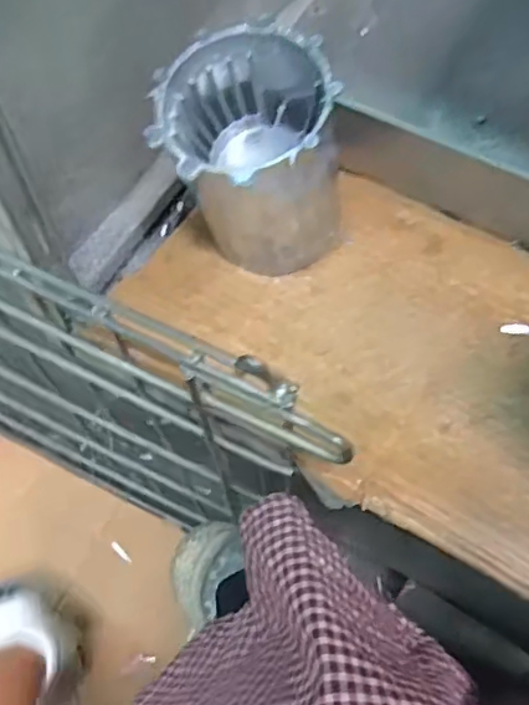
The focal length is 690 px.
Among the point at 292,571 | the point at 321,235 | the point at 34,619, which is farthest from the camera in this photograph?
the point at 34,619

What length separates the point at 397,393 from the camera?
0.41 m

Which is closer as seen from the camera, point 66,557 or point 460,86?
point 460,86

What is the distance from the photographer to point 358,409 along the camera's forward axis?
0.41 meters

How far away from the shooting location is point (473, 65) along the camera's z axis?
0.46 m

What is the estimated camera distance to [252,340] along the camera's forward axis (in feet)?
1.41

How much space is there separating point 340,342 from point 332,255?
2.59 inches

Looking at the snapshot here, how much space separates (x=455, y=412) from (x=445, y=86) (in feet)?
0.70

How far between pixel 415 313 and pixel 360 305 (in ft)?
0.12

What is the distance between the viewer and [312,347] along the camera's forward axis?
42.8 centimetres

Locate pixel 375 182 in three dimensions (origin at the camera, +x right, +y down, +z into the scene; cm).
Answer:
(7.8, -11.7, 48.6)

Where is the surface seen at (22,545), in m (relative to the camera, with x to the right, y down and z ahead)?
(-0.265, 0.213, 0.758)

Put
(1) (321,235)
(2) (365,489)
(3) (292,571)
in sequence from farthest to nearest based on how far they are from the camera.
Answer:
(1) (321,235)
(2) (365,489)
(3) (292,571)

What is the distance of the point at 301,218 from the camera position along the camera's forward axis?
0.40m

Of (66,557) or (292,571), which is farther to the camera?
(66,557)

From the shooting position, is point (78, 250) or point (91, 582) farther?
point (91, 582)

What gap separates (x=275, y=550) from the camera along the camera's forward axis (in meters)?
0.36

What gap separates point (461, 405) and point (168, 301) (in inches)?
7.57

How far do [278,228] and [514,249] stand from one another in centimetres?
16.9

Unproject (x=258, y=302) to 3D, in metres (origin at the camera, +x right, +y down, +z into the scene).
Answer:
(-0.003, -0.031, 0.443)

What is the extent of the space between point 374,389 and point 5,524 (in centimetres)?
52.9

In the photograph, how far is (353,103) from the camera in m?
0.46

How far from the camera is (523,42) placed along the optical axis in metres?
0.46
